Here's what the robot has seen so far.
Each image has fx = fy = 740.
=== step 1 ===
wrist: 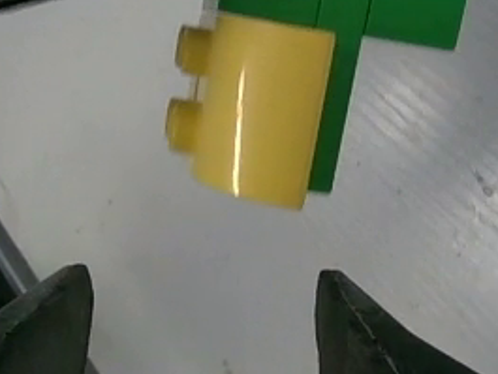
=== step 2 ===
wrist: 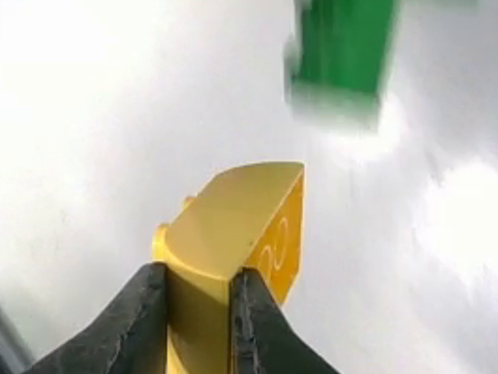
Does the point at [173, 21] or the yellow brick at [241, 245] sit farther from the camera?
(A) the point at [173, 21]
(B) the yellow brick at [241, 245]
(A) the point at [173, 21]
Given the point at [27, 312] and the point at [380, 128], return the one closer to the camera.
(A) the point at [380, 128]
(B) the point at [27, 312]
(A) the point at [380, 128]
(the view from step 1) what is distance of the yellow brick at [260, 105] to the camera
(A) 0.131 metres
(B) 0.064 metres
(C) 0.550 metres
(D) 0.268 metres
(A) 0.131 metres
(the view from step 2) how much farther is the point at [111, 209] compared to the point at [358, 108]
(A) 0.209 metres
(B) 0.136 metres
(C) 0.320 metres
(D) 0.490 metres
(A) 0.209 metres
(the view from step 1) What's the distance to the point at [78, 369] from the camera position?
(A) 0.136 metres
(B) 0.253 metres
(A) 0.136 metres
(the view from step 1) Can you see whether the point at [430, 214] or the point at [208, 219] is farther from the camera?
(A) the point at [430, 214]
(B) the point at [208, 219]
(B) the point at [208, 219]
